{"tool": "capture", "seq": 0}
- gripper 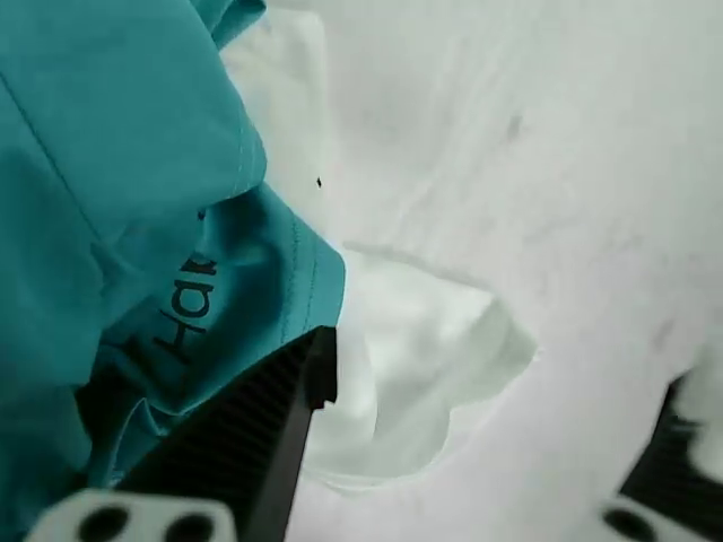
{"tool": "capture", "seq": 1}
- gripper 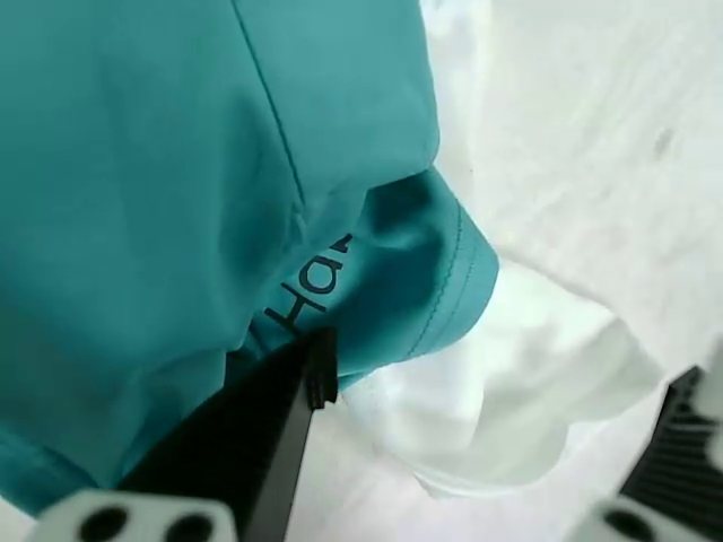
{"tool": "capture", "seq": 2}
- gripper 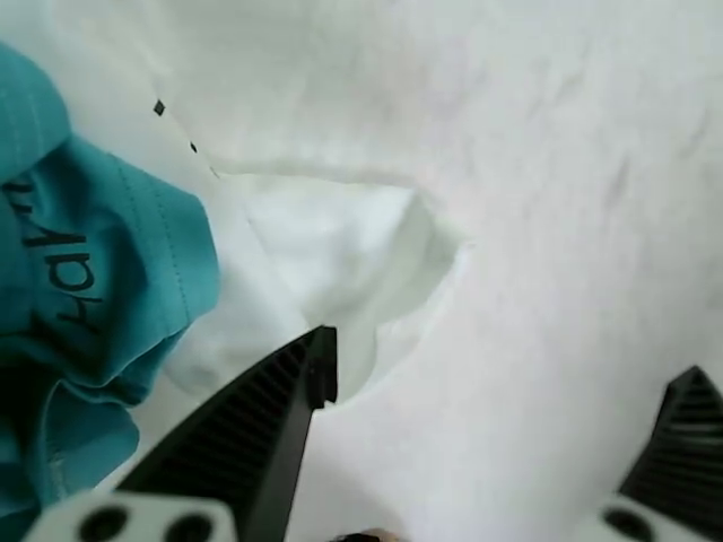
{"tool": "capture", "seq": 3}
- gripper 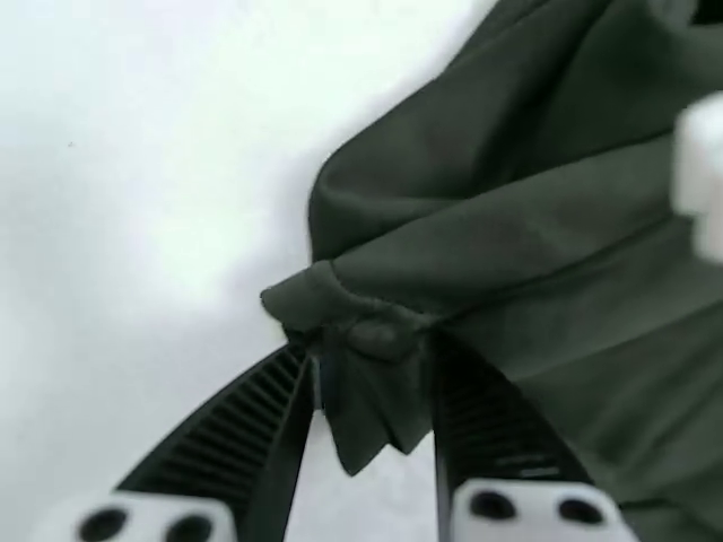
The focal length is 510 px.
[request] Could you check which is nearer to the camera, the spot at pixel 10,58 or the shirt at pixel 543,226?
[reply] The nearer one is the shirt at pixel 543,226.
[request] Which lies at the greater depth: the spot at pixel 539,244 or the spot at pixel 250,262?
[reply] The spot at pixel 250,262, I'd say.
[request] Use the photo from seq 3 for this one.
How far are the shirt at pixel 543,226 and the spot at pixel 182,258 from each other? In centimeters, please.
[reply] Straight line: 10.1cm.
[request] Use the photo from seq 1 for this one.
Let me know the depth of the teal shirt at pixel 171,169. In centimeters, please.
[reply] Roughly 9.8cm from the viewpoint.
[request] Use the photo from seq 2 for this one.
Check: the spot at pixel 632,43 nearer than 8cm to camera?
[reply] No
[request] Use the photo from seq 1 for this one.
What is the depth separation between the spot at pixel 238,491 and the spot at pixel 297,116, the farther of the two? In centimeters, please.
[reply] My estimate is 2.3cm.
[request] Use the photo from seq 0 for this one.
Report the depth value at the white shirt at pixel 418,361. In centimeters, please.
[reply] The depth is 20.3cm.
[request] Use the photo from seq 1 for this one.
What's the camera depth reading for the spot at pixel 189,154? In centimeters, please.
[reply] 9.8cm, roughly.
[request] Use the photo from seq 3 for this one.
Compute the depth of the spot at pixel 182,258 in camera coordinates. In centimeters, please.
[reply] I'd estimate 15.1cm.
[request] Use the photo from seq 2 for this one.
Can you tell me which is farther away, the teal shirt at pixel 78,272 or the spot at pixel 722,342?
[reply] The spot at pixel 722,342, by depth.
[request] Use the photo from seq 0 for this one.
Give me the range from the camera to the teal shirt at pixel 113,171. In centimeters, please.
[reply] Looks like 11.8cm.
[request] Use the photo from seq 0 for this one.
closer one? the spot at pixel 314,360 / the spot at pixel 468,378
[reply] Going with the spot at pixel 314,360.
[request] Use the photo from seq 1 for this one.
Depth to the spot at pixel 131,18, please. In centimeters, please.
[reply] 8.9cm from the camera.
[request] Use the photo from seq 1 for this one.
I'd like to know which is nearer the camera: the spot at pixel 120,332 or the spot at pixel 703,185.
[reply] Looks like the spot at pixel 120,332.
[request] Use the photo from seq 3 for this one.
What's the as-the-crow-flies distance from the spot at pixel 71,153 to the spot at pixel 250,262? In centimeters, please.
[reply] Looks like 5.9cm.
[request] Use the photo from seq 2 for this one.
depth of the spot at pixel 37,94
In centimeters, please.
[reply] Maybe 11.7cm.
